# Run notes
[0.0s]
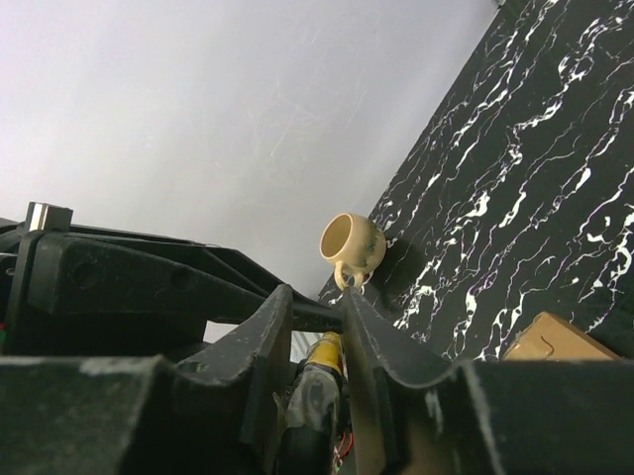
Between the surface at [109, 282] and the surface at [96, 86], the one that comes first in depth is the surface at [109, 282].
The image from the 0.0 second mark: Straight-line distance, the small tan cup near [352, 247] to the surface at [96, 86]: 47.5 cm.
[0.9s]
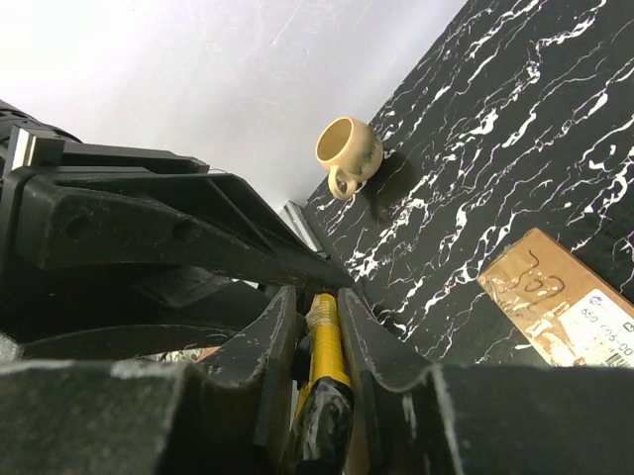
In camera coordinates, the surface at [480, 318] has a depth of 42.6 cm.
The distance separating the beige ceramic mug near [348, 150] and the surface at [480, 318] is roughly 31.3 cm.
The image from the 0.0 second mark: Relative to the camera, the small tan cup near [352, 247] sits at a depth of 61.4 cm.
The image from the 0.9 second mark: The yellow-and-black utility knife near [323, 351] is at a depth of 11.0 cm.
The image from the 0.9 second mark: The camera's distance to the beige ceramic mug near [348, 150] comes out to 59.8 cm.
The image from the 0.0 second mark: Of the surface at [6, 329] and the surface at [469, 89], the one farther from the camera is the surface at [469, 89].
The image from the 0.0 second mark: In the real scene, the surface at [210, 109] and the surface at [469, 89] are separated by 44.9 cm, point to point.
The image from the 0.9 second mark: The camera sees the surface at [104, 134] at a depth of 66.1 cm.
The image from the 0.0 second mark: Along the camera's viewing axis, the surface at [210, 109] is 66.4 cm out.
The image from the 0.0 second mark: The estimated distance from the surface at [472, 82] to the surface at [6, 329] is 72.7 cm.
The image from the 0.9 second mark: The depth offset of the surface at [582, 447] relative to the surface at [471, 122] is -51.7 cm.
